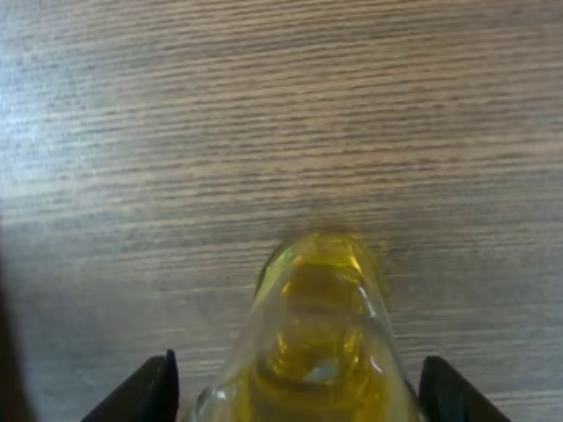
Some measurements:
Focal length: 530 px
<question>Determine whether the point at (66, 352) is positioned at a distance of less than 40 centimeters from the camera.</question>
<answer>Yes</answer>
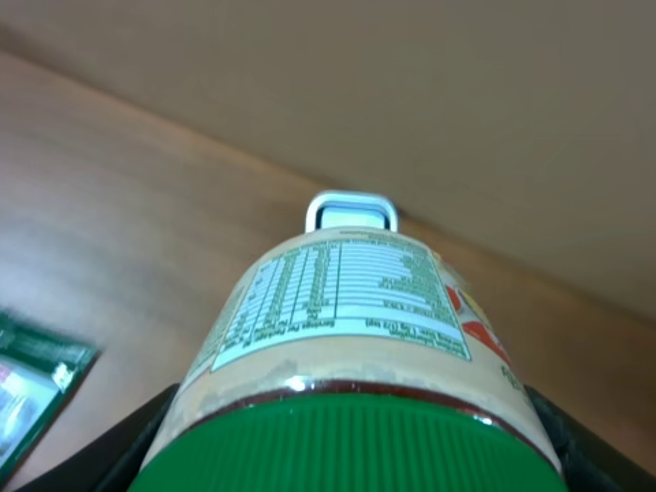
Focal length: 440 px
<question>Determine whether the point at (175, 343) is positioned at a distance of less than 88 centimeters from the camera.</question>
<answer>Yes</answer>
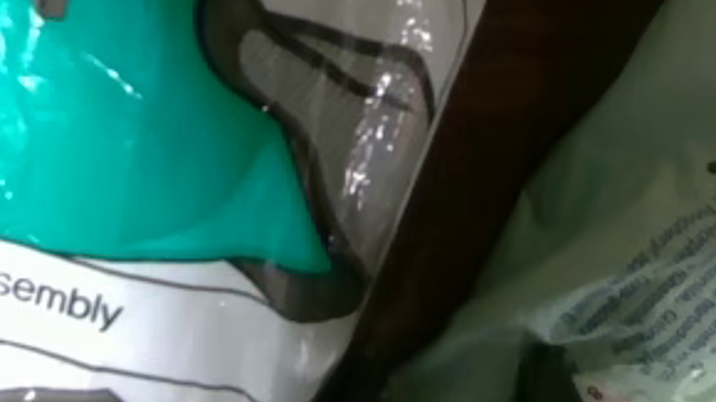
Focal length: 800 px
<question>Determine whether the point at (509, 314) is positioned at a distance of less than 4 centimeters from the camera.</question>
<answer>No</answer>
